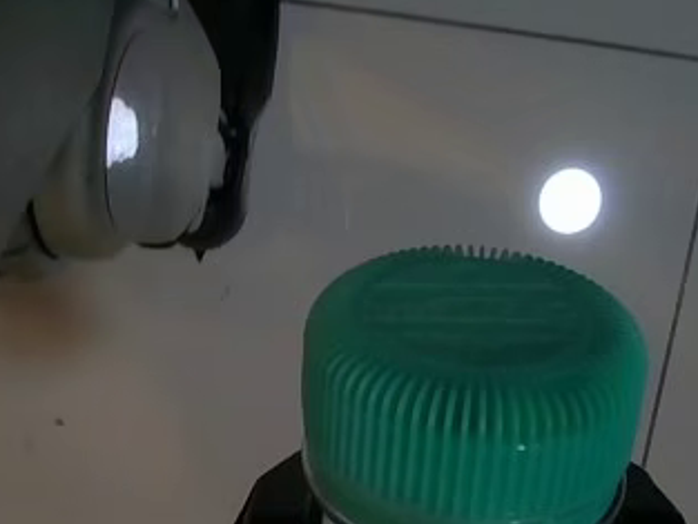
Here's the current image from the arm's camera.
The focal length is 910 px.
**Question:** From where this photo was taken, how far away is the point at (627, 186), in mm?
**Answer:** Close to 606mm.

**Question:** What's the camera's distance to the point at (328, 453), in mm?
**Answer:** Approximately 76mm.

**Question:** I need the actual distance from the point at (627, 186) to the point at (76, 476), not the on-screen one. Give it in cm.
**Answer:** 43.7cm

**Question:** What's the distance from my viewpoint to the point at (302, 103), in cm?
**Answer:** Depth: 61.2cm.

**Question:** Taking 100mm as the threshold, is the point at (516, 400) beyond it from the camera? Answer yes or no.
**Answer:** No.

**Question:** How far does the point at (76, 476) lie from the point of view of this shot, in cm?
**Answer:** 64.4cm, roughly.

